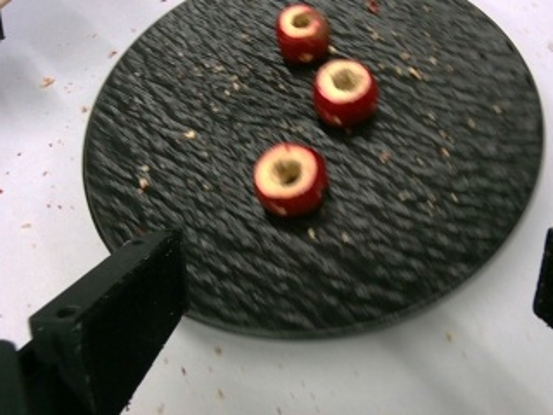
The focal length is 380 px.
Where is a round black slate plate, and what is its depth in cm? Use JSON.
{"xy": [325, 274], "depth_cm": 14.6}
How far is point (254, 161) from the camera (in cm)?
17.9
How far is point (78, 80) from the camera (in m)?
0.224
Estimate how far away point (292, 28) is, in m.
0.189
